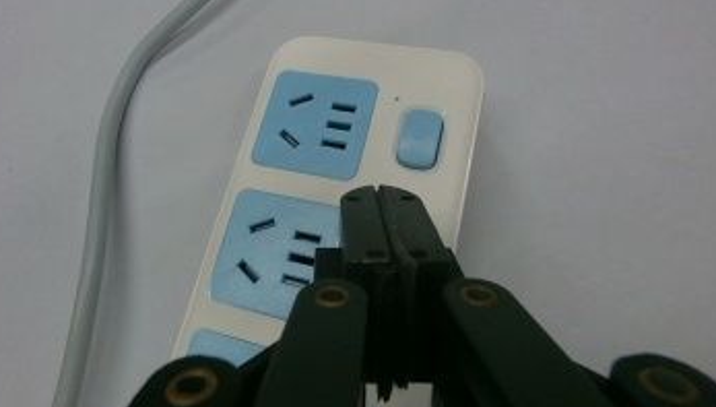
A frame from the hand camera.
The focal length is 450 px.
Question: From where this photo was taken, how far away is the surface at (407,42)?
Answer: The camera is 0.176 meters from the surface at (407,42).

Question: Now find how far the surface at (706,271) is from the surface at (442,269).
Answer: approx 0.109 meters

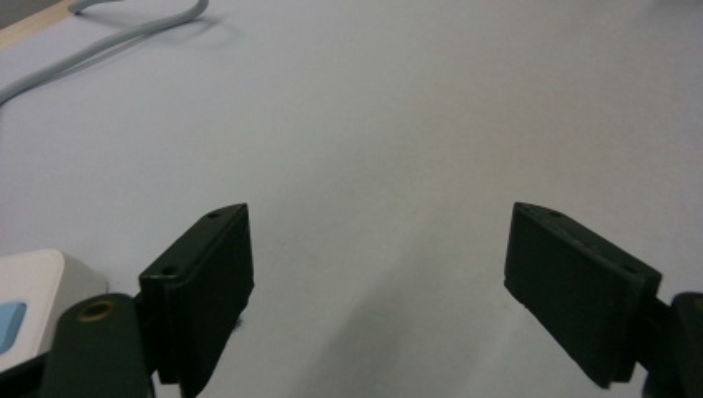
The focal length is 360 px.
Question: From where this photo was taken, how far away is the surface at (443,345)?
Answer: The camera is 0.142 meters from the surface at (443,345).

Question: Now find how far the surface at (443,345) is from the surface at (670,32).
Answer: approx 0.268 meters

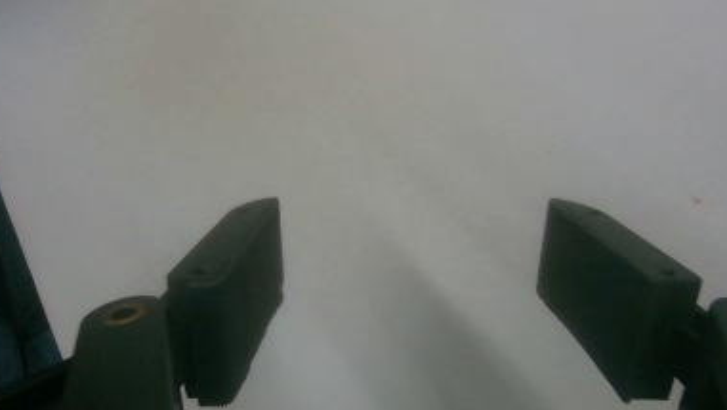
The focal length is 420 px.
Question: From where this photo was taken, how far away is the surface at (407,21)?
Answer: The camera is 0.231 meters from the surface at (407,21).

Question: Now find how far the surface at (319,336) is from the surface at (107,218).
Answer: approx 0.111 meters

